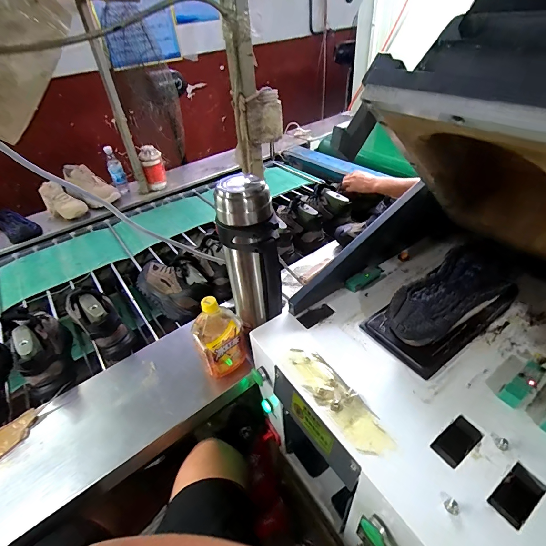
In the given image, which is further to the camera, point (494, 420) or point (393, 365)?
point (393, 365)

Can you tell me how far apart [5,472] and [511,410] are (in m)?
0.922

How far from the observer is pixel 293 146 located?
2.066m

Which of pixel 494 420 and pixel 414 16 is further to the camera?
pixel 414 16

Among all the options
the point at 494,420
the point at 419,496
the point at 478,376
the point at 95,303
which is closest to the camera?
the point at 419,496

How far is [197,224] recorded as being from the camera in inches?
56.99

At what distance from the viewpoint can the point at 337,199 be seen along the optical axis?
47.48 inches

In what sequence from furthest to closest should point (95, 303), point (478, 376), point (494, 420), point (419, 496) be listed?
point (95, 303) > point (478, 376) > point (494, 420) > point (419, 496)

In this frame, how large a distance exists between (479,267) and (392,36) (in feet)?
6.677

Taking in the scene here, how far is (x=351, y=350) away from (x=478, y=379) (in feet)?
0.672

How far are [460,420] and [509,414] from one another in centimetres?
7.5

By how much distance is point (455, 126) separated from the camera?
1.168 ft

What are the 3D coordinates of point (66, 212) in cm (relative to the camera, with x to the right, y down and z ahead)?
(-99.6, -29.1, 154.3)

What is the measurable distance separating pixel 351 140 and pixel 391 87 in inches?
3.26

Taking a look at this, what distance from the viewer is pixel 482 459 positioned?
437mm

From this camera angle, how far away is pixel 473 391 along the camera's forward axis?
0.510 metres

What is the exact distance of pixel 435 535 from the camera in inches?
15.01

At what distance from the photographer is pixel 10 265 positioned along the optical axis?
4.452 feet

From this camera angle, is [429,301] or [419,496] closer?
[419,496]

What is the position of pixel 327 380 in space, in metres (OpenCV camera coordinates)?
(0.092, 0.182, 0.541)

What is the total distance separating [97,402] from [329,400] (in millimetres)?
530

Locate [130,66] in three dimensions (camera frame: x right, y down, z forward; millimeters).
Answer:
(-837, -1211, 1875)

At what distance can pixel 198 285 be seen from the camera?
0.947m
